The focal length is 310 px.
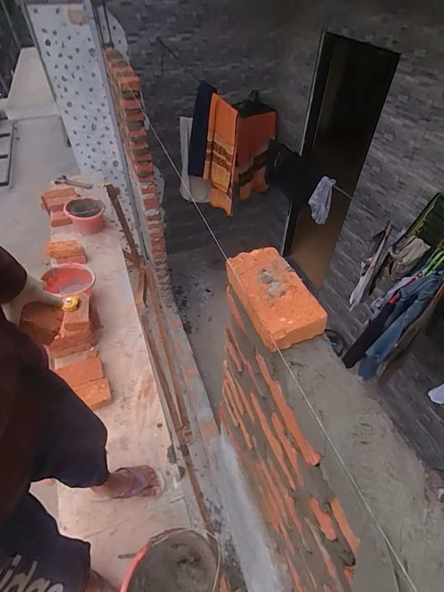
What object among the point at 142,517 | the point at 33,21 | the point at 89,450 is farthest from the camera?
the point at 33,21

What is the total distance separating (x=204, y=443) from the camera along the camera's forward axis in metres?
2.167

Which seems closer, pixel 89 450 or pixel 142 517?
pixel 89 450

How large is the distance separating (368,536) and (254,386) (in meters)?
0.307

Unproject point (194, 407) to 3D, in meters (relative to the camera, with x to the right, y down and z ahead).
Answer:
(-0.204, 0.818, 2.303)

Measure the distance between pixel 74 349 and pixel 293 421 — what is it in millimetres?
1221

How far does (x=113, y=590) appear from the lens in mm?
883

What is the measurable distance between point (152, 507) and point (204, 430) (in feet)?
3.801

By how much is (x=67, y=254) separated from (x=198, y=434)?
1480mm

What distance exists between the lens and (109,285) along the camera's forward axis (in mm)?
1745

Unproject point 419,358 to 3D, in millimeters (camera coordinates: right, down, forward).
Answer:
(1247, 396, 1975)

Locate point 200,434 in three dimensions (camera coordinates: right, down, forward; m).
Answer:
(-0.149, 0.973, 2.203)

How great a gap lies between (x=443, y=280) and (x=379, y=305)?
0.282 m

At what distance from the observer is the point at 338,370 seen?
46.1 cm

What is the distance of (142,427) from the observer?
1224mm

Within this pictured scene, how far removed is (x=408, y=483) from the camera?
13.91 inches

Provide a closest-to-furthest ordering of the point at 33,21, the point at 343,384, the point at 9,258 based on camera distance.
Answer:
1. the point at 343,384
2. the point at 9,258
3. the point at 33,21

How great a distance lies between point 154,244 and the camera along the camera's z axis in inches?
94.26

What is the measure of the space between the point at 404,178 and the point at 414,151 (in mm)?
154

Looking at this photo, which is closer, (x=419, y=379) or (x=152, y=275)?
(x=419, y=379)

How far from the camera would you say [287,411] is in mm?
473

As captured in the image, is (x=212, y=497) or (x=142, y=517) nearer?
(x=142, y=517)

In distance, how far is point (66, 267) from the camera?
160.0 cm
